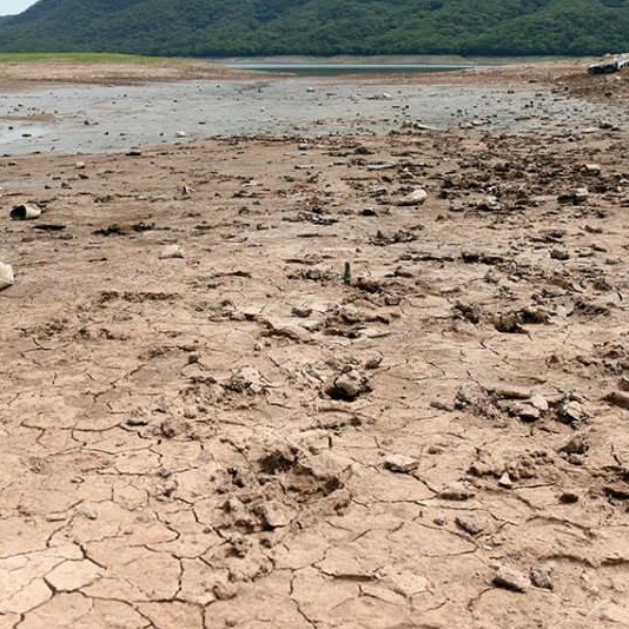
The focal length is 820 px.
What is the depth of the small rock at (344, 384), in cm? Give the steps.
Endpoints: (328, 396), (366, 374)
Physical span ≈ 21.1 cm
Apparent span = sqrt((366 - 328)^2 + (396 - 374)^2) = 44 px
Distance = focal length * physical span / apparent span = 820 * 21.1 / 44 = 393.2 cm
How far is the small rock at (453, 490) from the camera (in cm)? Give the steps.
Endpoints: (436, 492), (473, 492)
Physical span ≈ 14.0 cm
Apparent span = 473 - 436 = 37 px
Distance = focal length * physical span / apparent span = 820 * 14.0 / 37 = 310.3 cm
